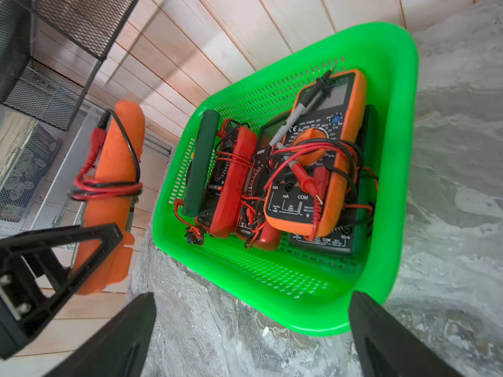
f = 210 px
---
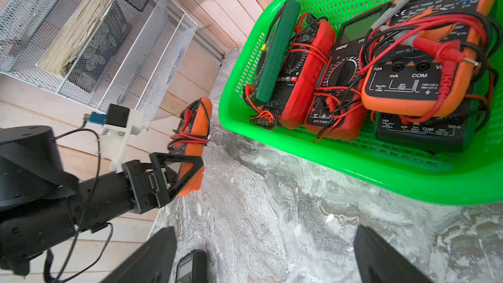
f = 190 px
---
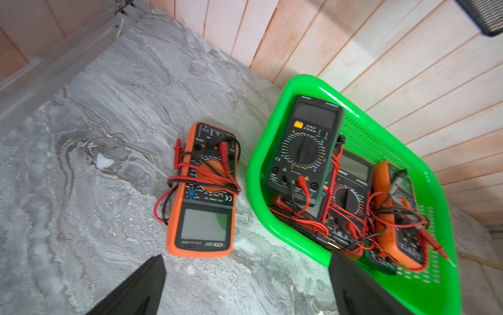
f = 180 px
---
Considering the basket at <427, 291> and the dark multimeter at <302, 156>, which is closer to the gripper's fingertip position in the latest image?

the dark multimeter

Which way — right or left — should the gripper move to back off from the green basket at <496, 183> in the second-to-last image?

left

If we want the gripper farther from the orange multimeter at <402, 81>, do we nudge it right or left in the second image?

left

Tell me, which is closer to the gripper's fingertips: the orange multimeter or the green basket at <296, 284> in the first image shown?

the green basket

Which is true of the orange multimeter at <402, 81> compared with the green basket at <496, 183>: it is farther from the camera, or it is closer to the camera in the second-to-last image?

farther

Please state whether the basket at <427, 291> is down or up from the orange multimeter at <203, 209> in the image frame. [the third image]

down

